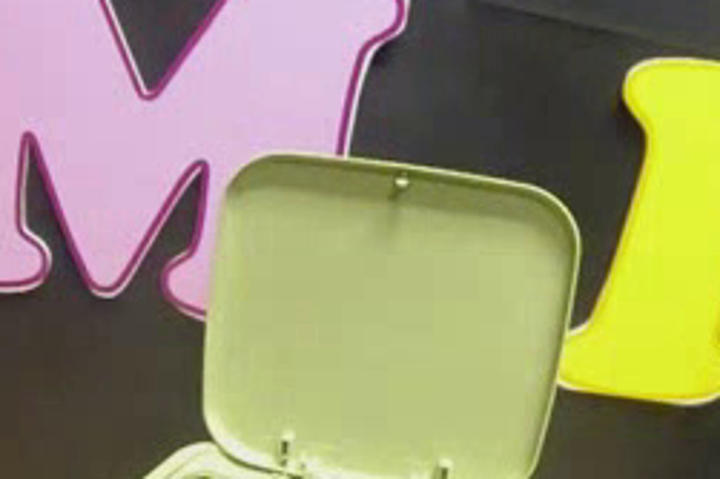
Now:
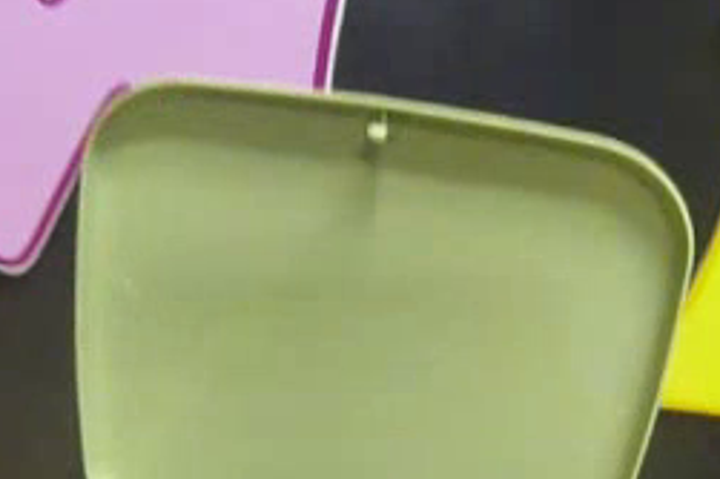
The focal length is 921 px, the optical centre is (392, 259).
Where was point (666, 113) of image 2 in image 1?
[572, 178]
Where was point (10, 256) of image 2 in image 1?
[105, 285]
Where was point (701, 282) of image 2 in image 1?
[600, 299]
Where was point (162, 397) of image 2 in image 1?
[260, 354]
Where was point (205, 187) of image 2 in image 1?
[296, 219]
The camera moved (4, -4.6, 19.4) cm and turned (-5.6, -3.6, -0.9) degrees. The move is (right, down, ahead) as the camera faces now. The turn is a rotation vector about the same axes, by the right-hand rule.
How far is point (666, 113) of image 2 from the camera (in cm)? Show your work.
Same point in image 1: (572, 178)
Lens distortion: too large to triangulate
Estimated depth ≈ 43.2 cm
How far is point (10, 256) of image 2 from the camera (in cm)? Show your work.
Same point in image 1: (105, 285)
Lens distortion: too large to triangulate
Estimated depth ≈ 48.4 cm
